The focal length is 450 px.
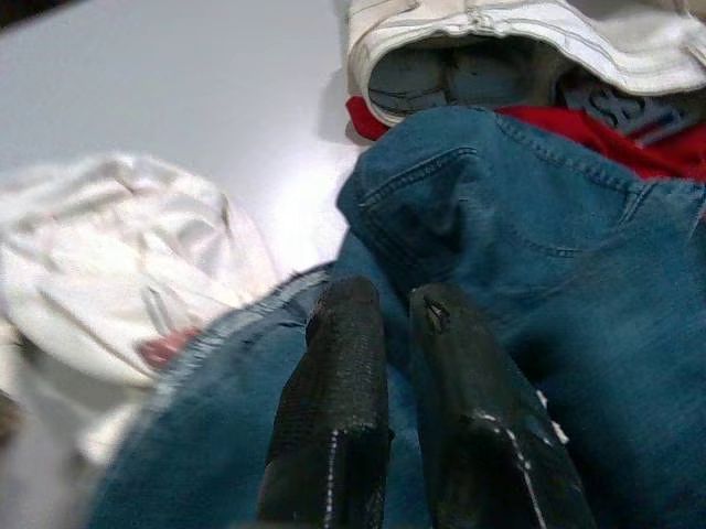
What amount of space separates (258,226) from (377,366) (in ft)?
0.927

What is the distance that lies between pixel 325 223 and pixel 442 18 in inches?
8.49

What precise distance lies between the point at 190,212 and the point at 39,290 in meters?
0.106

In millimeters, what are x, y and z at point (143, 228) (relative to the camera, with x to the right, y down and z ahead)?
(-144, -24, 306)

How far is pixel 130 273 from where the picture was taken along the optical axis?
27.2cm

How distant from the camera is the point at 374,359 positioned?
2.65 inches

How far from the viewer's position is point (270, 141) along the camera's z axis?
0.403 metres

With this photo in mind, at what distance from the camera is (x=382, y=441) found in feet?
0.192

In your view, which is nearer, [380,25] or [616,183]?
[616,183]

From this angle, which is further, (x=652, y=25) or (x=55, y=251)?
(x=652, y=25)

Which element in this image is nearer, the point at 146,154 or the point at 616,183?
the point at 616,183

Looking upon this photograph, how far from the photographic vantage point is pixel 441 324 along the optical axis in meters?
0.074

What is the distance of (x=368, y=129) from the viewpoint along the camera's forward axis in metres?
0.408

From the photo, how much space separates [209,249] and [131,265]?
5.0 centimetres

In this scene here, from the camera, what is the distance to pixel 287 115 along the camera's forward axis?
16.94 inches

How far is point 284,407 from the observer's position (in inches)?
2.58

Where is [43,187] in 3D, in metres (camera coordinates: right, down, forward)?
(-0.227, -0.055, 0.323)

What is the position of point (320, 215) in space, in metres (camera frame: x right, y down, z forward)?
(-0.025, -0.037, 0.348)

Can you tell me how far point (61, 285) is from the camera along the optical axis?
0.264m

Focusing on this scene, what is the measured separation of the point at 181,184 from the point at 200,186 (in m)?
0.014

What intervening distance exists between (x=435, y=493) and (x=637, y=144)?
0.419 metres
